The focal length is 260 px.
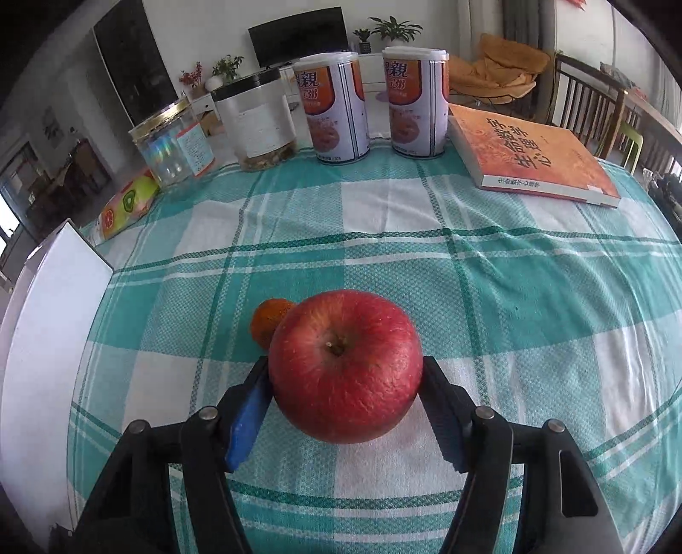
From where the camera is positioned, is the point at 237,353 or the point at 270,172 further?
the point at 270,172

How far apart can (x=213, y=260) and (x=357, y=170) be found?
16.3 centimetres

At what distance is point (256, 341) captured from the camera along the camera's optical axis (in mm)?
145

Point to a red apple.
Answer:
[345, 366]

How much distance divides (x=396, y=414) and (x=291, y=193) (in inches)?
8.55

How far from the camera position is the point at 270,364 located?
99mm

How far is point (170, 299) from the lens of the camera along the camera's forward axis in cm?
19.2

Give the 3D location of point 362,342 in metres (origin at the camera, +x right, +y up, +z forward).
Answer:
(0.006, -0.018, 0.095)

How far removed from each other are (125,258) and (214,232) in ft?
0.518

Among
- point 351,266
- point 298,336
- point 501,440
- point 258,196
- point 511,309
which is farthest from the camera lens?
point 258,196

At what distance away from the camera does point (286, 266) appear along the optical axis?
188 millimetres

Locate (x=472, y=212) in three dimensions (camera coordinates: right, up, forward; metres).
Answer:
(0.105, 0.066, 0.190)

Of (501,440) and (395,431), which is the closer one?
(501,440)

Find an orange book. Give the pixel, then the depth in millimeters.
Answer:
[533, 153], 194 millimeters

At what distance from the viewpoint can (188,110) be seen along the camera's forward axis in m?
0.220

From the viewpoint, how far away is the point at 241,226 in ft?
0.730

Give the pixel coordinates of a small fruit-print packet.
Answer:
(125, 204)

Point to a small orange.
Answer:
[270, 321]

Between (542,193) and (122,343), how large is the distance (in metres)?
0.424

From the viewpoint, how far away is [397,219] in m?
0.198

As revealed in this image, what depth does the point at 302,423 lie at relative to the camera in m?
0.090
